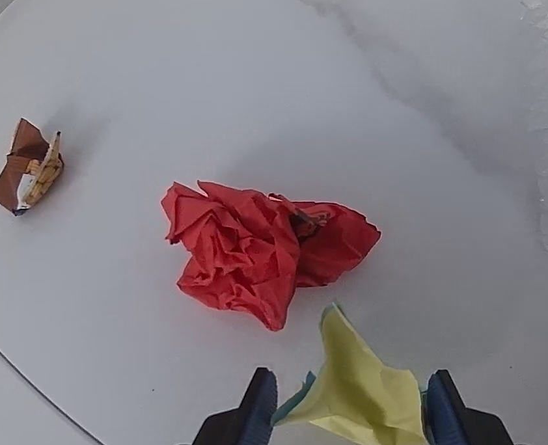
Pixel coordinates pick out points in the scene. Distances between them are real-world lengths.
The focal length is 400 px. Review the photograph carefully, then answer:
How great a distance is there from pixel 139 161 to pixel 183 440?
5.47 inches

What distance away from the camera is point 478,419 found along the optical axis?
3.06 inches

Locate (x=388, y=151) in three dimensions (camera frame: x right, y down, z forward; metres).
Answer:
(0.056, -0.037, 0.194)

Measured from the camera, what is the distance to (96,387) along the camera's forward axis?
0.151 metres

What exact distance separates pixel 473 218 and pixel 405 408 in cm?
10.9

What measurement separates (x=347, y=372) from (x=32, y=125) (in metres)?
0.227

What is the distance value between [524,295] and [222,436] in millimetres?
145

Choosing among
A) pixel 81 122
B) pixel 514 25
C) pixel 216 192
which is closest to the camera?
pixel 216 192

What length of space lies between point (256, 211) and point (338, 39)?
16.5 centimetres

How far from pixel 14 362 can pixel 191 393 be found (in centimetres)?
9.8

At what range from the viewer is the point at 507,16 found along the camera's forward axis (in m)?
0.263

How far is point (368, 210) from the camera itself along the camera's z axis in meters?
0.179

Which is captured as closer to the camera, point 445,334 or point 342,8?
point 445,334

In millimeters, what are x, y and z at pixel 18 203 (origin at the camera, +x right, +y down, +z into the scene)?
(-141, -16, 187)

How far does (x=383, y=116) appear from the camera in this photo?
20.6 centimetres

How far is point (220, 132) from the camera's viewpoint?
20.9 centimetres

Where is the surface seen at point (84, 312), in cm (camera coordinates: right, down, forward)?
(-8.9, 3.7, 16.8)

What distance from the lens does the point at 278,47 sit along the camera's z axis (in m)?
0.242

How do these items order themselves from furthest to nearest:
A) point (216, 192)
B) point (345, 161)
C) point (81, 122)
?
point (81, 122) > point (345, 161) > point (216, 192)

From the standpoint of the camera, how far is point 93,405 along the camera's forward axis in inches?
5.81

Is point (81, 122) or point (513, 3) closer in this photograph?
point (81, 122)

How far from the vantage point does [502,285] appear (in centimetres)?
15.5

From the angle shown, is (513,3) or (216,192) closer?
(216,192)
